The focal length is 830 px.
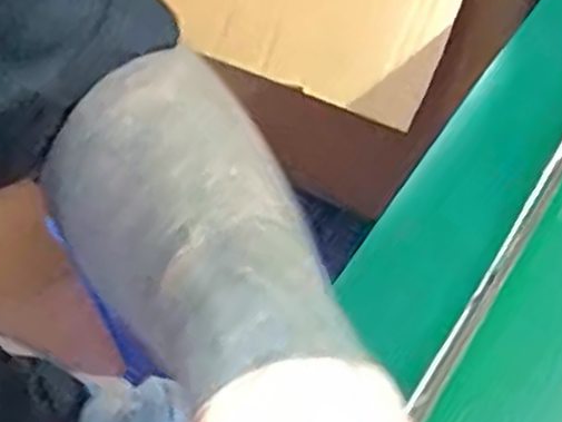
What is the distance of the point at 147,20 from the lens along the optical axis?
0.326 m

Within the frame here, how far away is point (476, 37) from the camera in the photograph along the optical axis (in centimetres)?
60.9

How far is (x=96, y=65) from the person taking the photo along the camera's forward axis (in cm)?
31.2

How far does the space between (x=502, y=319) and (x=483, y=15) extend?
23.2 cm

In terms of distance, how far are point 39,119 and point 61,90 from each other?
1.3 centimetres

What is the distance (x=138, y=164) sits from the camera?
282mm

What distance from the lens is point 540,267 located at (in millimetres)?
466

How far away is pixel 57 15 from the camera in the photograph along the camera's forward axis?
0.982 feet

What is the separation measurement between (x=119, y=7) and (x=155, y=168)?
0.235 ft

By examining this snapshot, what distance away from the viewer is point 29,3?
29.1 centimetres

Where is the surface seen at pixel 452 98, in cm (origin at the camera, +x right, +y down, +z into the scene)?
(13.0, -8.5, 62.9)

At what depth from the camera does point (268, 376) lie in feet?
0.653

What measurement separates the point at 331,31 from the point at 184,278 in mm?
433

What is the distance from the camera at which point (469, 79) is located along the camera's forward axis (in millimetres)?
620

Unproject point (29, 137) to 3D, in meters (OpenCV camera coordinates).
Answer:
(-0.084, -0.024, 0.307)

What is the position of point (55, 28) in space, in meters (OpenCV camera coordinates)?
(-0.073, -0.059, 0.300)
